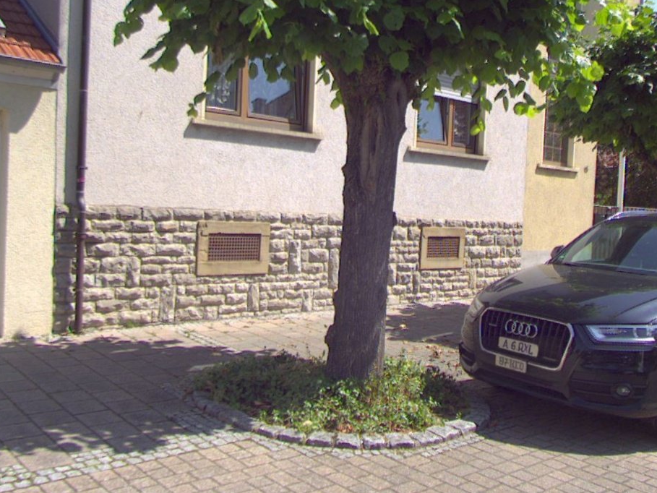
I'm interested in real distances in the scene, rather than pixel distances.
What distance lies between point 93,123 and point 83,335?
209 centimetres

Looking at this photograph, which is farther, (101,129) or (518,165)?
(518,165)

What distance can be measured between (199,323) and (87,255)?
4.88 feet

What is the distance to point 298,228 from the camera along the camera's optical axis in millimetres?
9209

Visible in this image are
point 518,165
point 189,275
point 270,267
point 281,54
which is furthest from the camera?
point 518,165

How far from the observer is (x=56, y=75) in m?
7.10

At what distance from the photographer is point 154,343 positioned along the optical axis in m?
7.11

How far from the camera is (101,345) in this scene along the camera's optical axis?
6814 mm

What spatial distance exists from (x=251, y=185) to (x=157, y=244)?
1425mm

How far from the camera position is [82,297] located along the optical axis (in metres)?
7.33

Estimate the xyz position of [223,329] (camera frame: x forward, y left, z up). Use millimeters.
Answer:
(7942, 1157, -887)

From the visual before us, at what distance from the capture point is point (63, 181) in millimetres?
7277

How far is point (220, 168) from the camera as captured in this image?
845 centimetres

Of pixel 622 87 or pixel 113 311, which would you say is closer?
pixel 113 311

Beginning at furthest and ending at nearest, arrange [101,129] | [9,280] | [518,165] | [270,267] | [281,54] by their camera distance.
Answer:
[518,165]
[270,267]
[101,129]
[9,280]
[281,54]

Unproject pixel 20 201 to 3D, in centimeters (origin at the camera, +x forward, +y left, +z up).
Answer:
(699, 300, 42)

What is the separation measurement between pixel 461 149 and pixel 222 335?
556cm

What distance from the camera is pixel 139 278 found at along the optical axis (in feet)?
25.7

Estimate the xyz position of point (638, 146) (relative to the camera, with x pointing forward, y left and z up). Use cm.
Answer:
(967, -419, 131)

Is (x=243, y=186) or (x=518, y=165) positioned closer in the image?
(x=243, y=186)

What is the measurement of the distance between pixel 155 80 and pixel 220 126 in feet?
3.03

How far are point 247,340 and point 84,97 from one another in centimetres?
290

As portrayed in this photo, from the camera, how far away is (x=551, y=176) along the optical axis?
12.9m
